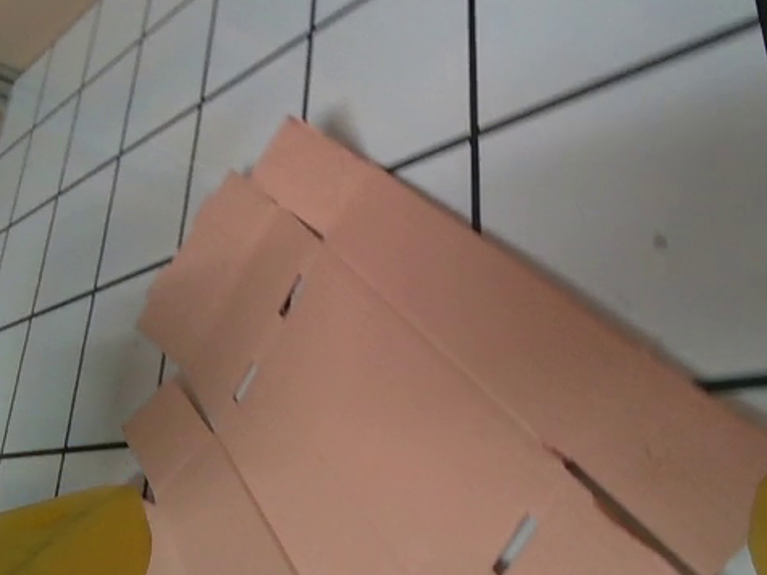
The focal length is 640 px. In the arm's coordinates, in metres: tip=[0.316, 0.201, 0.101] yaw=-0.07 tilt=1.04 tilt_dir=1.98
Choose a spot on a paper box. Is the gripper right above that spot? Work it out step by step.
Paper box: at (433, 422)
Where the gripper would land: (671, 527)
Offset right in the picture ~ -0.072 m
Offset up in the picture ~ 0.035 m
Picture right, in the arm's axes = (cos(yaw), sin(yaw)) = (cos(-0.07), sin(-0.07)) = (0.998, -0.070)
Picture up, in the arm's axes = (-sin(yaw), cos(yaw)) = (0.070, 0.998)
Move = offset right * picture right + offset up * picture up = -0.072 * (0.998, -0.070) + 0.035 * (0.070, 0.998) = (-0.069, 0.040) m
Target = tip + move = (0.316, 0.201) + (-0.069, 0.040) = (0.247, 0.241) m
Distance to move = sqrt((-0.069)**2 + 0.040**2) = 0.080 m
Lined up (within 0.02 m)? 0.080 >= 0.02, so no
